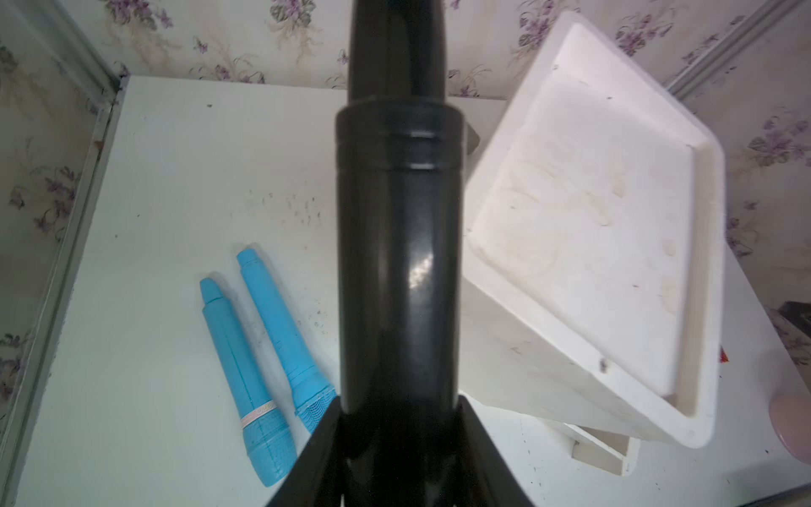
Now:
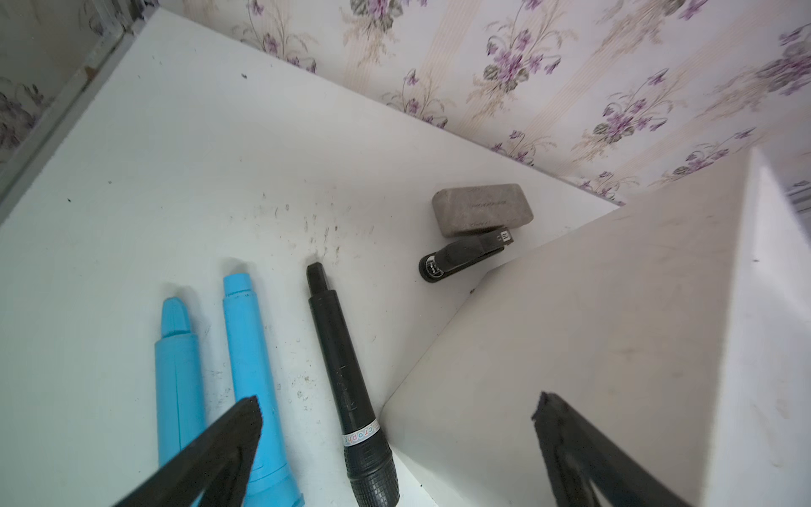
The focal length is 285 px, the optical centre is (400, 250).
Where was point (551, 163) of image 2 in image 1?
[494, 88]
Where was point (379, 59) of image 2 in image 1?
[311, 51]
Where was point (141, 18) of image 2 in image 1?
[120, 89]
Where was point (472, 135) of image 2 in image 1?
hidden
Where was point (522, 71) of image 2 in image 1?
hidden
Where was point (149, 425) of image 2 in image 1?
[216, 367]
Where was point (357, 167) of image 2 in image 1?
[318, 147]
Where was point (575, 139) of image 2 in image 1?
[506, 58]
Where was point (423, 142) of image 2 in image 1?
hidden
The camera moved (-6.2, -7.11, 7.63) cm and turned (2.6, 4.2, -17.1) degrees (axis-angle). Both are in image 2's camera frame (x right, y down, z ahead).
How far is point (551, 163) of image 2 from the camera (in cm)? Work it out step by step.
Match in image 1: (494, 88)
Lens distortion: small, but non-square pixels can throw off triangulation
Depth by eye ≈ 58.2 cm
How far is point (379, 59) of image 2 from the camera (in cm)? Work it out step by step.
Match in image 1: (311, 51)
Lens distortion: small, but non-square pixels can throw off triangulation
Depth by eye ≈ 43.7 cm
